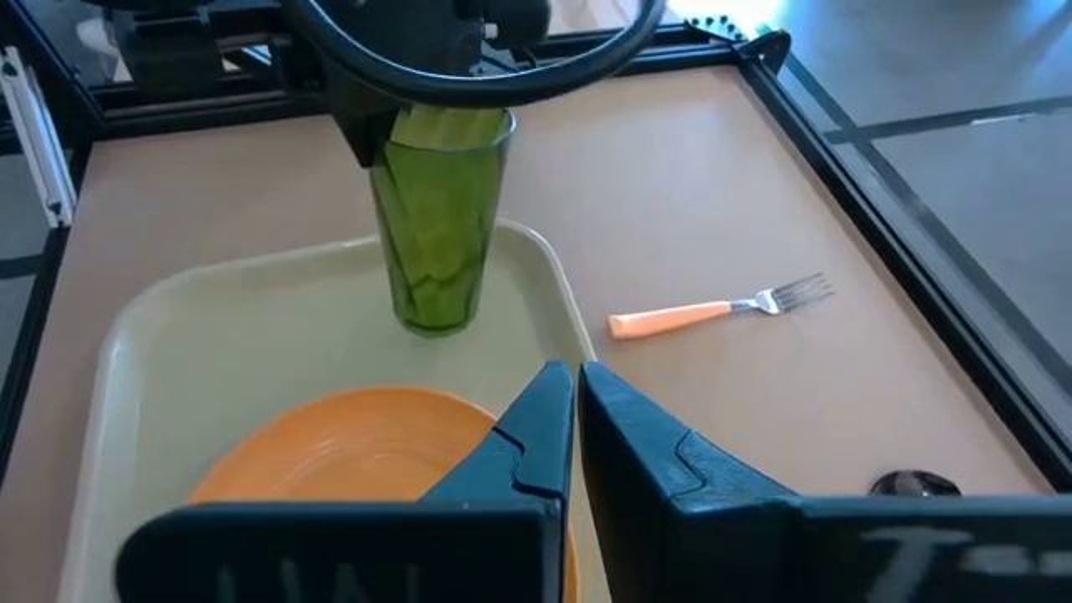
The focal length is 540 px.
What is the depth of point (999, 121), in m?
2.35
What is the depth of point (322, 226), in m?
0.54
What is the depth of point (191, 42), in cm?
20.6
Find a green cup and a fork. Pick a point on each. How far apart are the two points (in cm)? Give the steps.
Green cup: at (441, 161), depth: about 30.3 cm
Fork: at (776, 300), depth: about 50.2 cm
Offset in the image plane: about 28.7 cm
Depth offset = 50.2 - 30.3 = 19.9 cm
Distance = sqrt(offset in the image plane^2 + depth offset^2) = sqrt(28.7^2 + 19.9^2) = 34.9 cm
